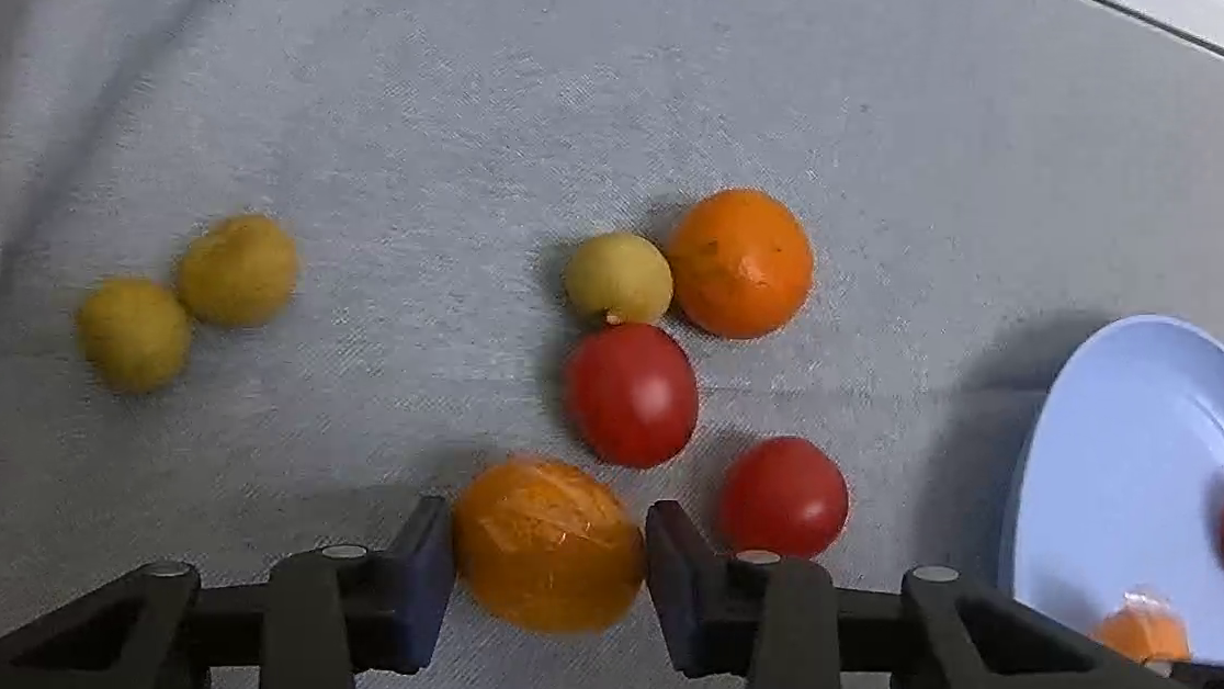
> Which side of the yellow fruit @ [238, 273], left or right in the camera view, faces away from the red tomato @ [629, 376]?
left
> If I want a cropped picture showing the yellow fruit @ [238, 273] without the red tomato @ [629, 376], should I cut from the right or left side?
right
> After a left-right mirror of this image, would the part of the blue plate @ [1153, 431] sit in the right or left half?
left
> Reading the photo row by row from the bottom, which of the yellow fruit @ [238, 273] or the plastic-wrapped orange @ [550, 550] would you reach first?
the plastic-wrapped orange
